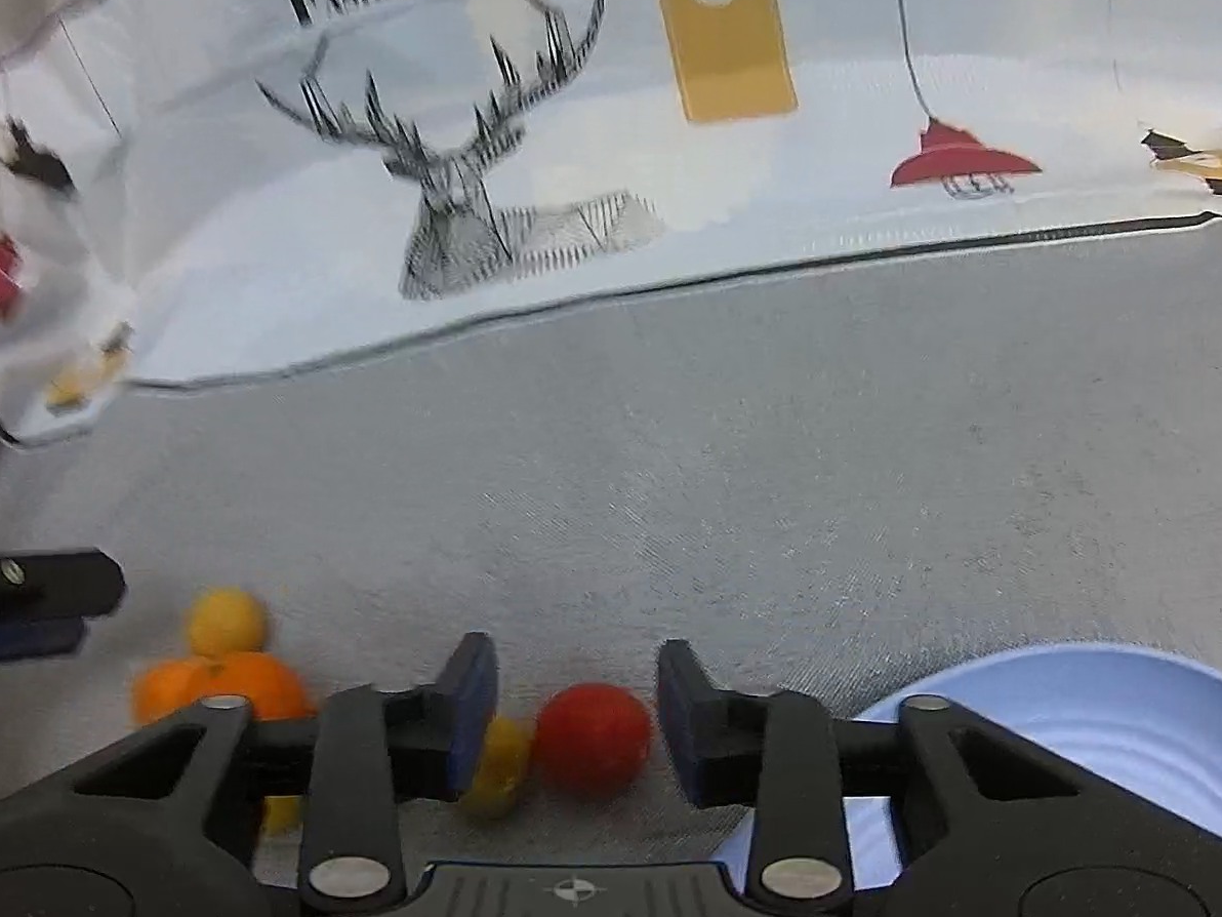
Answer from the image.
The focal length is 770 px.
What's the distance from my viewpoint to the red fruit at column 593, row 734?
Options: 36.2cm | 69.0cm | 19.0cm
19.0cm
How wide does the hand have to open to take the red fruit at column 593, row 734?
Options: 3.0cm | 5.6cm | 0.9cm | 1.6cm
3.0cm
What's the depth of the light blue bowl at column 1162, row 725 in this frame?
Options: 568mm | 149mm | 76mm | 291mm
149mm
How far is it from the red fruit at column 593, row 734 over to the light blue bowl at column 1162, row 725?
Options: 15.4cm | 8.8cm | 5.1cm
15.4cm
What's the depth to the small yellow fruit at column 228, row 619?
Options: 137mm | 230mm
230mm
